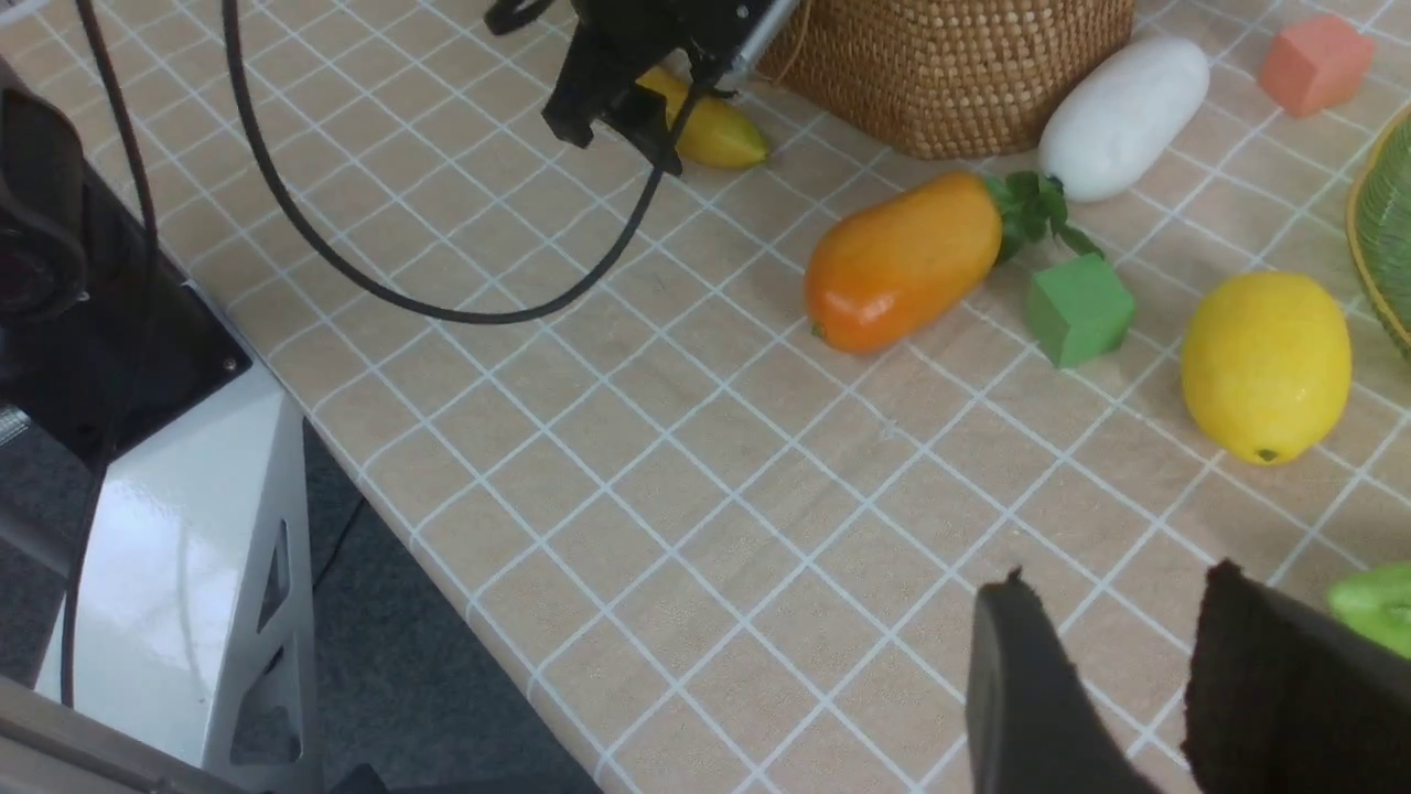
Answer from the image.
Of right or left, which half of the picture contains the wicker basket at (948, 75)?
right
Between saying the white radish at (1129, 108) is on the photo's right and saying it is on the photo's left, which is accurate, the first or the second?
the first
